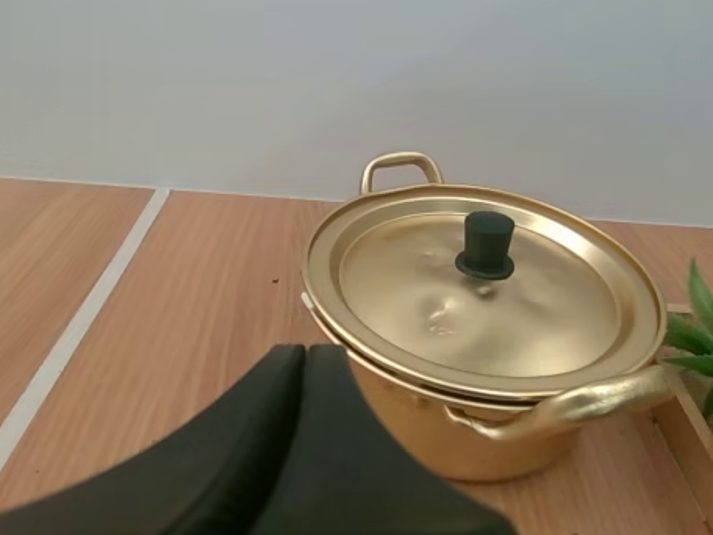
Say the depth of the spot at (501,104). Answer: That's 45.2cm.
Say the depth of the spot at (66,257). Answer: That's 41.2cm.
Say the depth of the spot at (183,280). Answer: That's 39.9cm.
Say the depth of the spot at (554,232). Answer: That's 33.8cm.
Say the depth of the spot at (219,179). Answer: That's 49.3cm.
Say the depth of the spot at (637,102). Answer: That's 44.8cm.
